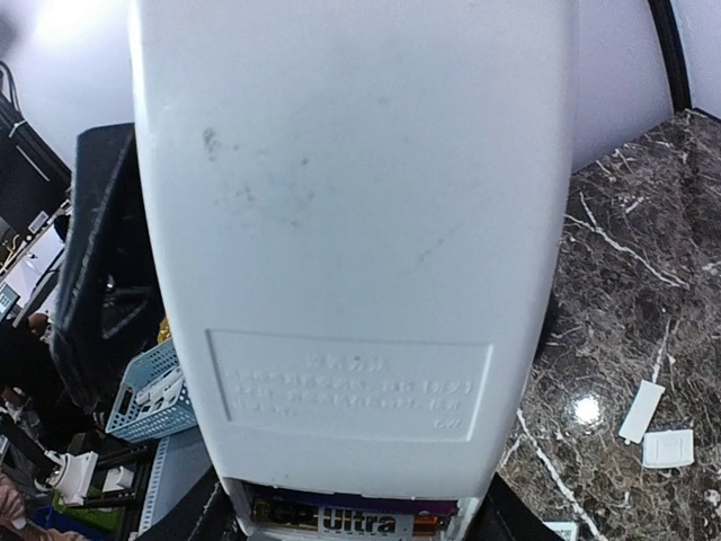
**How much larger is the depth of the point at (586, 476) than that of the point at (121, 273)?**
16 cm

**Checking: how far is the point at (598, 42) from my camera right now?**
45 cm

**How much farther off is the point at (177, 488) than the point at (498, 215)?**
3 cm

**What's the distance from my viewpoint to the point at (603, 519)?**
24 cm

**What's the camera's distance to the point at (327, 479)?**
6 cm

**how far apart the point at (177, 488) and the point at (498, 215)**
9 cm

